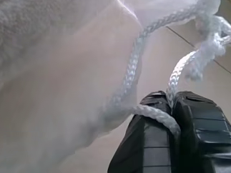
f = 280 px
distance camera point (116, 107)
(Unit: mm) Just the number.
80

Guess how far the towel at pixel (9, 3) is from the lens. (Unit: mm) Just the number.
62

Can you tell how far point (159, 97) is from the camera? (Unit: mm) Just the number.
86

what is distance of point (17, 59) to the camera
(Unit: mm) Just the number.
68

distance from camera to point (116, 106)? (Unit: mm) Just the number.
80

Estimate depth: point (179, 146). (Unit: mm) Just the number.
70

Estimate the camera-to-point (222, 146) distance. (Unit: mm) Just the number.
62

